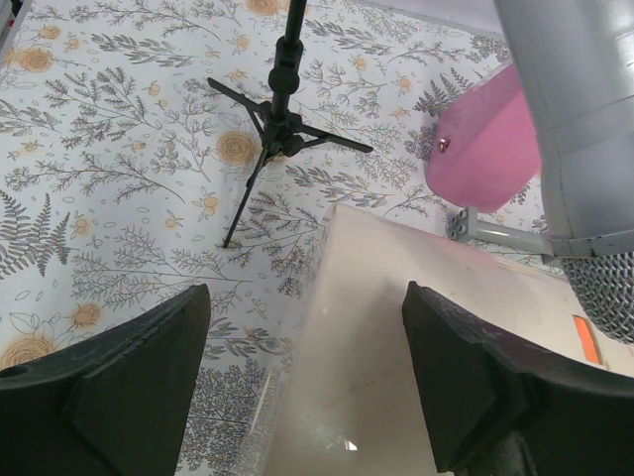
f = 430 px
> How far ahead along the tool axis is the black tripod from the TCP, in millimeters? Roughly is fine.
I'd say 232mm.
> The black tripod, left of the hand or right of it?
left
